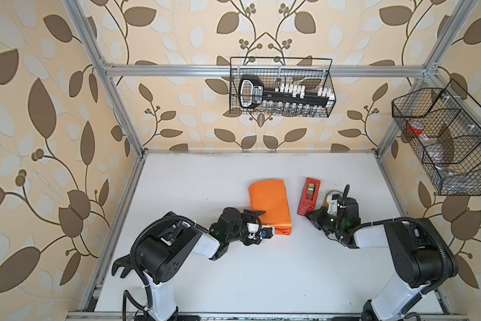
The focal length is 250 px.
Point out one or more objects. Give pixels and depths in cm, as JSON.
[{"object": "black socket tool set", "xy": [252, 93], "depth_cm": 85.4}, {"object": "red capped item in basket", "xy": [414, 129], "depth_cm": 81.6}]
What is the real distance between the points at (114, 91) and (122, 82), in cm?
4.8
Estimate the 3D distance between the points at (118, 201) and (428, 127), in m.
1.249
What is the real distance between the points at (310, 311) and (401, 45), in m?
0.944
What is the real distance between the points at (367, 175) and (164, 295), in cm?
97.1
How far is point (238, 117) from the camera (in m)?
1.117
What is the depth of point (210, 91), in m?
1.010
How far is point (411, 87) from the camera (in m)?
0.993
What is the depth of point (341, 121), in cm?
112.1
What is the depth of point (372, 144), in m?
1.231
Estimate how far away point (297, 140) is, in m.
1.210
